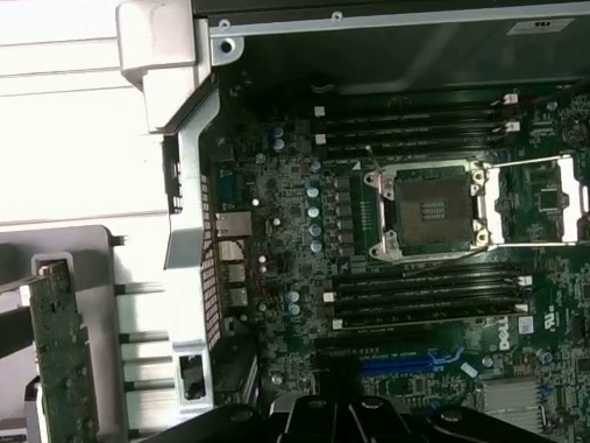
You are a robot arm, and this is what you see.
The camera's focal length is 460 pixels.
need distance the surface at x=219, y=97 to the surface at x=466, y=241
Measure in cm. 22.4 cm
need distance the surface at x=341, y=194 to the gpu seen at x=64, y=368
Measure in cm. 23.0 cm
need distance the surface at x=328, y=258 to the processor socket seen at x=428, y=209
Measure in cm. 8.5 cm
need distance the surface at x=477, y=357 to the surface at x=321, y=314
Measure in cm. 12.7 cm
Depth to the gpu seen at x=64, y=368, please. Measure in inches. 12.4 in
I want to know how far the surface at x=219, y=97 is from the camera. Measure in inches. 8.7 in
